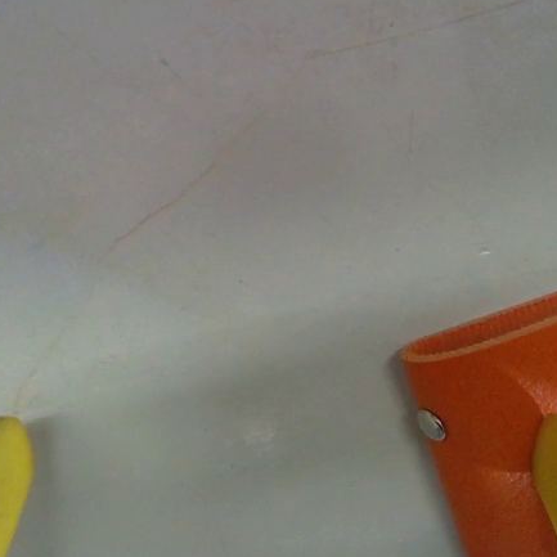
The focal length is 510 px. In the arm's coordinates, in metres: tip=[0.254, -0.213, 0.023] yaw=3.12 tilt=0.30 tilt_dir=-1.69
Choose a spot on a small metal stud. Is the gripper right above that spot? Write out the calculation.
Small metal stud: pixel (430, 421)
Spot straight below the gripper: (281, 420)
Error right in the image ≈ 0.027 m
Error up in the image ≈ 0.004 m
Image right, in the arm's axes = (cos(yaw), sin(yaw)) = (cos(3.12), sin(3.12)) = (-1.000, 0.022)
Image up, in the arm's axes = (-sin(yaw), cos(yaw)) = (-0.022, -1.000)
Move = error right × image right + error up × image up = 0.027 × (-1.000, 0.022) + 0.004 × (-0.022, -1.000) = (-0.027, -0.003) m
Target = tip + move = (0.254, -0.213) + (-0.027, -0.003) = (0.227, -0.216) m
Length of the move = √((-0.027)² + (-0.003)²) = 0.027 m
Lined up (within 0.02 m)? 0.027 ≥ 0.02, so no
